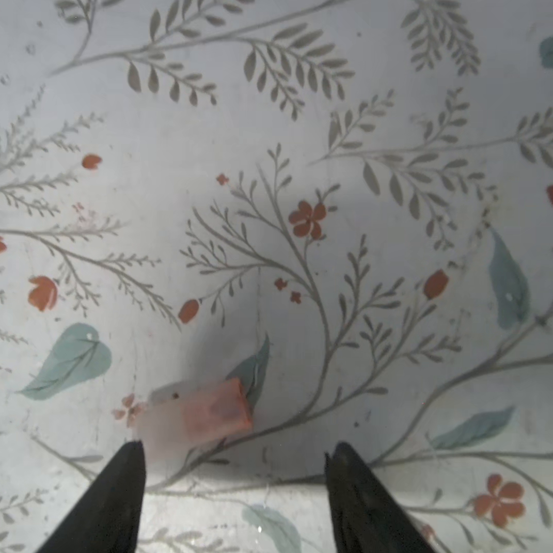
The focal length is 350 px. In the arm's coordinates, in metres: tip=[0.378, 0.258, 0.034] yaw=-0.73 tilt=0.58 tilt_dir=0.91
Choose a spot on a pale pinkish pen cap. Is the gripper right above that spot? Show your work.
Pale pinkish pen cap: at (209, 415)
Spot straight below the gripper: (245, 436)
Error right in the picture ≈ -0.012 m
Error up in the picture ≈ 0.006 m
Picture right, in the arm's axes = (cos(yaw), sin(yaw)) = (cos(-0.73), sin(-0.73)) = (0.745, -0.667)
Picture up, in the arm's axes = (-sin(yaw), cos(yaw)) = (0.667, 0.745)
Move = error right × picture right + error up × picture up = -0.012 × (0.745, -0.667) + 0.006 × (0.667, 0.745) = (-0.005, 0.012) m
Goal = tip + move = (0.378, 0.258) + (-0.005, 0.012) = (0.373, 0.270) m
Length of the move = √((-0.005)² + 0.012²) = 0.013 m
Lined up (within 0.02 m)? 0.013 < 0.02, so yes
